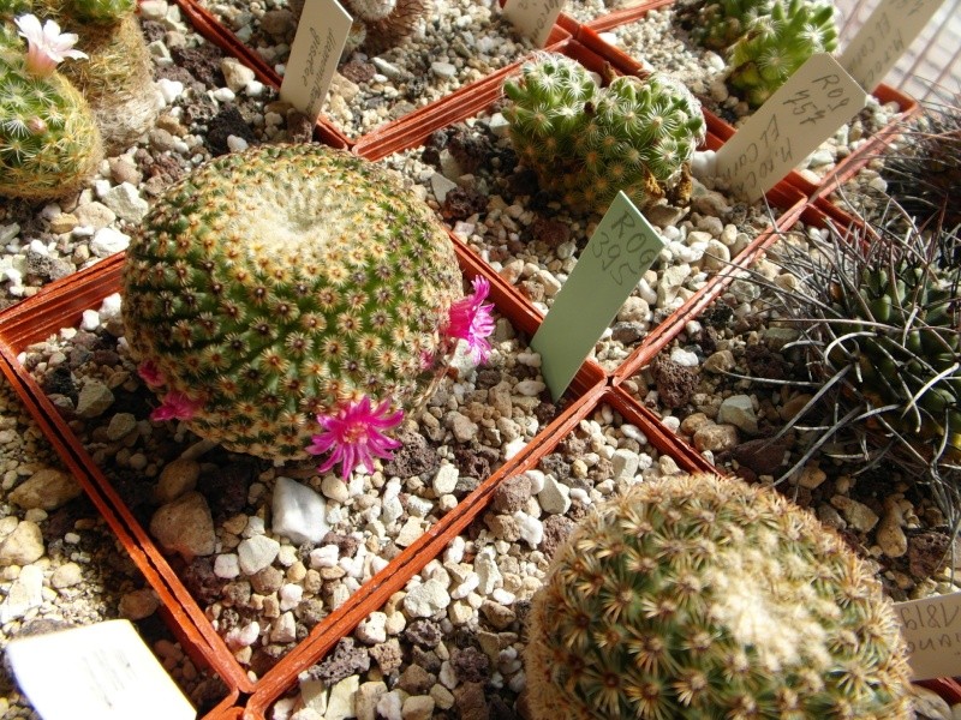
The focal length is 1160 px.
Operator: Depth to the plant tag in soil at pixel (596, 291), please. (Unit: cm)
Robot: 21.5
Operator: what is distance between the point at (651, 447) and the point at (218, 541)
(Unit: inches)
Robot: 3.4
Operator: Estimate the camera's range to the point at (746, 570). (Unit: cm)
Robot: 16.6
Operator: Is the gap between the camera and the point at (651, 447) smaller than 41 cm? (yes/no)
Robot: yes
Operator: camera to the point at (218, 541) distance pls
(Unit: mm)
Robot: 208
